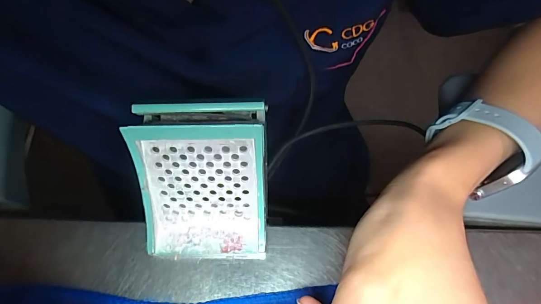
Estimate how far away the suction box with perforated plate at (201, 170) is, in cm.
20.2
